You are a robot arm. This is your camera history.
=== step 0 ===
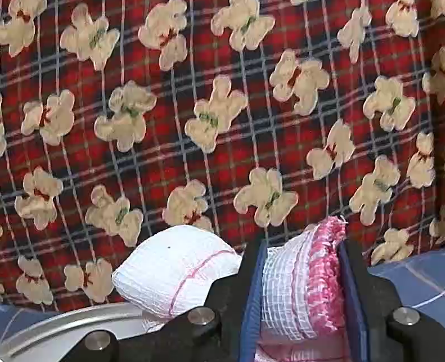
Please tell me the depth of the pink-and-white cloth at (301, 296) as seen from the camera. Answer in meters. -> 0.095
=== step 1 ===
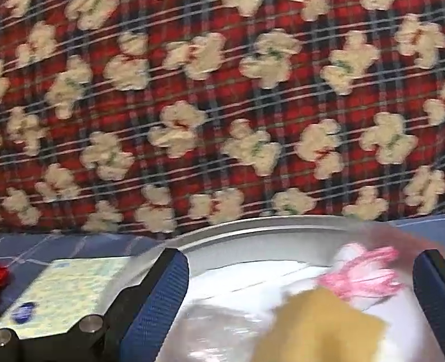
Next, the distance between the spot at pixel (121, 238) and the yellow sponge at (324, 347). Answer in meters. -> 0.381
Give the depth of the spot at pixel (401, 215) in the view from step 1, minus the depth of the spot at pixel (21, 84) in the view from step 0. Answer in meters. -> 0.100
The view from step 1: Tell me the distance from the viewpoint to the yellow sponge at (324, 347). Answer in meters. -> 0.170
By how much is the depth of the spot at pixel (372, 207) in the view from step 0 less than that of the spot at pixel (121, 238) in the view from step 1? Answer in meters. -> 0.067
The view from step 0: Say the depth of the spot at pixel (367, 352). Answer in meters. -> 0.064
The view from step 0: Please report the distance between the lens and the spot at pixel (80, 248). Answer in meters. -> 0.409
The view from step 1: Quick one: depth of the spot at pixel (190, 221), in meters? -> 0.496
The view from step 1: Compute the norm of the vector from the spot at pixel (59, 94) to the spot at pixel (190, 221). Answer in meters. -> 0.262
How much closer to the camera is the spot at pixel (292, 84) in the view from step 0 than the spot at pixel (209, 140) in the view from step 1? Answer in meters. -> 0.063
